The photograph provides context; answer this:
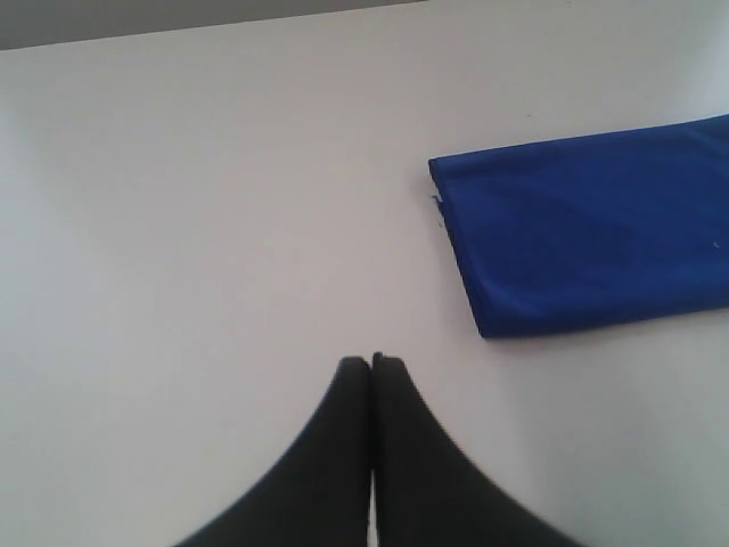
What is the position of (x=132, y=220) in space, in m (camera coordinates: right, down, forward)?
(-0.194, -0.023, 0.476)

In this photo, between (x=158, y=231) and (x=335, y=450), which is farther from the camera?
(x=158, y=231)

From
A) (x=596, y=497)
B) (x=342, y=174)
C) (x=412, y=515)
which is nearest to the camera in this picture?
(x=412, y=515)

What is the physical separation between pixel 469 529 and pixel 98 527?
0.332 m

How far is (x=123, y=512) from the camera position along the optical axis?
0.326 meters

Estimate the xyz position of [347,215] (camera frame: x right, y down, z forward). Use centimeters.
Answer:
(-1.2, -2.7, 46.9)

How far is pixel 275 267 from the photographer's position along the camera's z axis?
17.24 inches

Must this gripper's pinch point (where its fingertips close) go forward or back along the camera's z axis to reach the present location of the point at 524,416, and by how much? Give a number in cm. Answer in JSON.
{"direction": "forward", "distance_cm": 23.4}

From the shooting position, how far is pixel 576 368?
373 millimetres

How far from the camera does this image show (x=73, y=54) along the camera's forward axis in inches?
25.57

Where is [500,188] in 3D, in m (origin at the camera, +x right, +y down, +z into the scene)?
(0.114, -0.049, 0.463)

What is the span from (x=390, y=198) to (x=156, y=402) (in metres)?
0.241

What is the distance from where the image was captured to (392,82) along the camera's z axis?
590 millimetres

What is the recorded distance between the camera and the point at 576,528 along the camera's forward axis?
0.311 meters

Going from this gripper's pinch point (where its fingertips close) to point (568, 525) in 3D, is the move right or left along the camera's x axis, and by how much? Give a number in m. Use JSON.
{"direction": "right", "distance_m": 0.112}

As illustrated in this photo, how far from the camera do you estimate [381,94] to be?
577 millimetres

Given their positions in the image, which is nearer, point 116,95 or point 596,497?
point 596,497

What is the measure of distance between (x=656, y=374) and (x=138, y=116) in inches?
20.05

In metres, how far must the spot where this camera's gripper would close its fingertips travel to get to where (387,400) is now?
0.026

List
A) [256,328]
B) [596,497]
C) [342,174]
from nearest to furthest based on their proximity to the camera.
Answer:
[596,497] → [256,328] → [342,174]

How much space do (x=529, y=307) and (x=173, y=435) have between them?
0.813ft

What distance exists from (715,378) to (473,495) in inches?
14.51

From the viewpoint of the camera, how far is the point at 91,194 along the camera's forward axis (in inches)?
19.61

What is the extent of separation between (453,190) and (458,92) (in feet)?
0.517

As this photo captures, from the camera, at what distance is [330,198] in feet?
1.587

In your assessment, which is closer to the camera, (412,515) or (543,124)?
(412,515)

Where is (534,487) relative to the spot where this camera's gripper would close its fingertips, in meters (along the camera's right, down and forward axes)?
(0.098, 0.106, 0.206)
